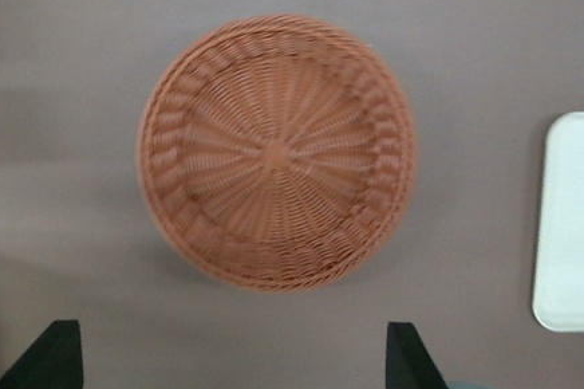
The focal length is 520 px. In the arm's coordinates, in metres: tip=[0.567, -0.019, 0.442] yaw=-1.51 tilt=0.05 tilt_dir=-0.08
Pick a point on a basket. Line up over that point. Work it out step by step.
Basket: pixel (277, 152)
Going straight down, the gripper lands at: (261, 163)
Error right in the picture ~ 0.018 m
Error up in the picture ~ 0.013 m
Picture right, in the arm's axes = (cos(yaw), sin(yaw)) = (cos(-1.51), sin(-1.51)) = (0.061, -0.998)
Picture up, in the arm's axes = (-sin(yaw), cos(yaw)) = (0.998, 0.061)
Move = error right * picture right + error up * picture up = 0.018 * (0.061, -0.998) + 0.013 * (0.998, 0.061) = (0.014, -0.017) m
Goal = tip + move = (0.567, -0.019) + (0.014, -0.017) = (0.581, -0.036) m
Length of the move = sqrt(0.014**2 + (-0.017)**2) = 0.022 m
Already lined up (within 0.02 m)? 0.022 >= 0.02, so no
